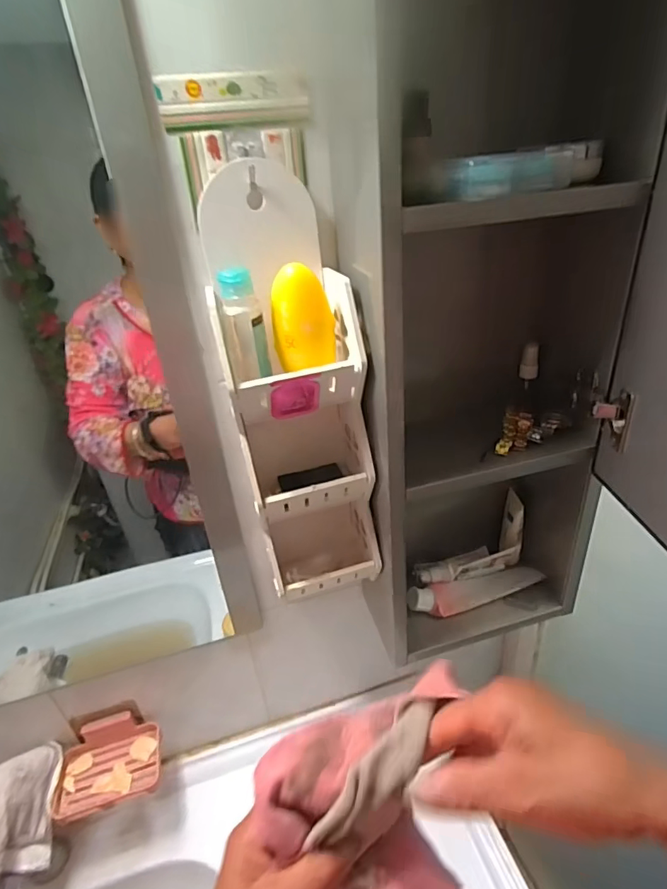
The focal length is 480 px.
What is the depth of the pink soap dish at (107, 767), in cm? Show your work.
Endpoints: (54, 822), (158, 726)
True size ≈ 18.4 cm
Size in the image = √((158 − 54)² + (822 − 726)²) = 142 px
Distance from the camera = focal length × true size ÷ size in the image = 480 × 18.4 ÷ 142 = 62.2 cm
